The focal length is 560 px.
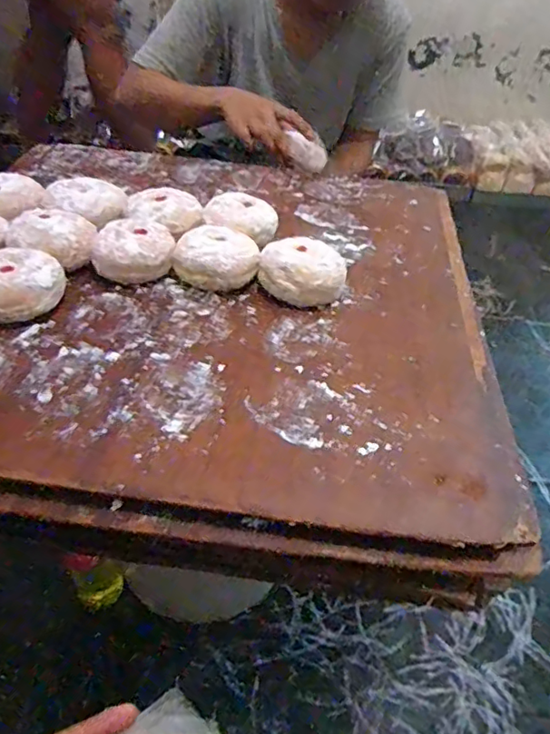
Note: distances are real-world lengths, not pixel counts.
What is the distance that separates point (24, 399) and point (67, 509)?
10.1 centimetres

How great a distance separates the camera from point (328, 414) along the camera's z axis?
1.441 feet

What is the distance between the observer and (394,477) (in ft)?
1.317

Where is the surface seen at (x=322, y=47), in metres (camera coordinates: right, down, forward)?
(0.086, -0.577, 1.016)

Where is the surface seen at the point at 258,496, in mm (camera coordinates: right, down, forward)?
(-11, 88, 381)

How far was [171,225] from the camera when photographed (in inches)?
23.45

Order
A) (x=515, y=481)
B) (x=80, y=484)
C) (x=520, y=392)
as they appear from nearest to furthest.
(x=80, y=484)
(x=515, y=481)
(x=520, y=392)

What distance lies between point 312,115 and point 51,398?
0.871m

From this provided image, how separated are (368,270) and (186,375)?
0.252 m

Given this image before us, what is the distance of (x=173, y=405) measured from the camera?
437mm

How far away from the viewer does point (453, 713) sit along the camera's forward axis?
0.750 meters

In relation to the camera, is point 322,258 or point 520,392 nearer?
point 322,258

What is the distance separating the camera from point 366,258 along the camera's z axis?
0.627m

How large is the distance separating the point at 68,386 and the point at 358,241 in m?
0.373

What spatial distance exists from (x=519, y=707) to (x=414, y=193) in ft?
2.334

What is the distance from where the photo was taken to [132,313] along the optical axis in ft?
1.715

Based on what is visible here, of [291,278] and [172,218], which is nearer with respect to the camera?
[291,278]

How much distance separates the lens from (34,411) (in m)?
0.422

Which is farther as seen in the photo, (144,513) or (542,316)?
(542,316)

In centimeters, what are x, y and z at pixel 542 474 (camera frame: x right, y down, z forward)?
(50.6, 20.4, 106.3)

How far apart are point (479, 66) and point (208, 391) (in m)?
2.045

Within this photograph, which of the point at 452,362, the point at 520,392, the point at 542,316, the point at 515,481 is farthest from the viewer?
the point at 542,316

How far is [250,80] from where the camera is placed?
106.0 cm
